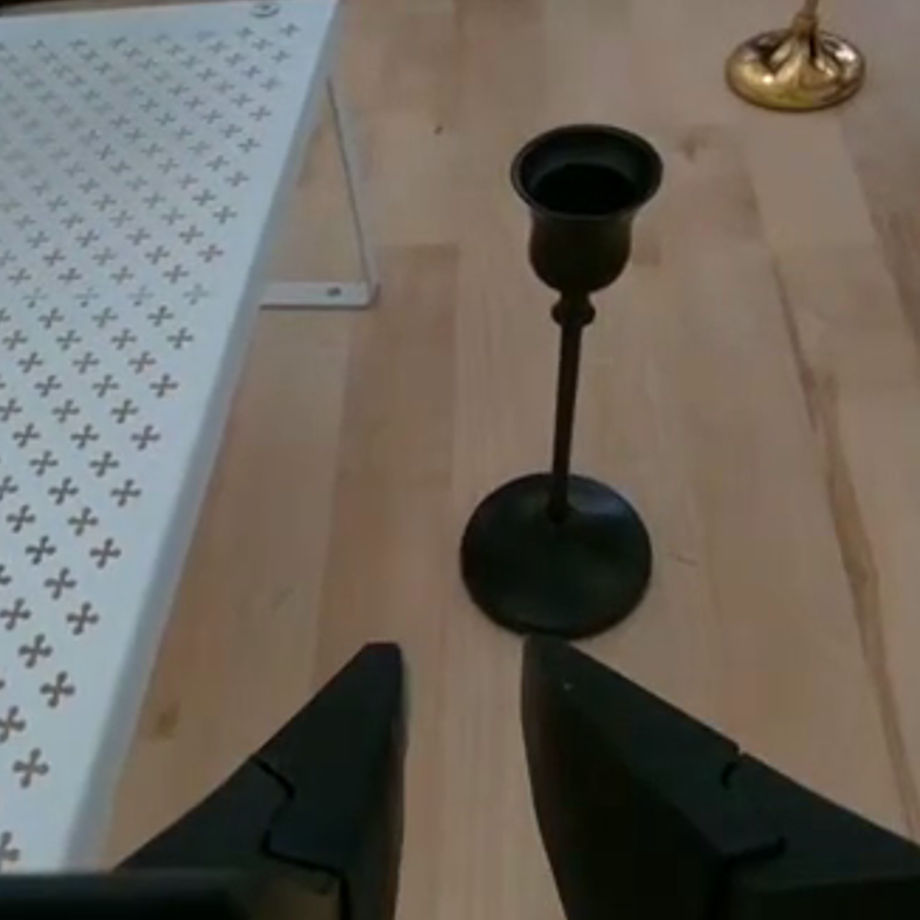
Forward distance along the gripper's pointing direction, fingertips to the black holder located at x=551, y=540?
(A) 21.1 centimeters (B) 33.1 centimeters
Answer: (A) 21.1 centimeters
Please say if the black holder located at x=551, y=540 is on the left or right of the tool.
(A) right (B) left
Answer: (A) right
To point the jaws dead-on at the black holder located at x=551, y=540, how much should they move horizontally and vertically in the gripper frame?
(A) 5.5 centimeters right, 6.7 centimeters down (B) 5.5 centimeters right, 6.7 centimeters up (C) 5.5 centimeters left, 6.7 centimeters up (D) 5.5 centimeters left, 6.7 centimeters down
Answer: (A) 5.5 centimeters right, 6.7 centimeters down
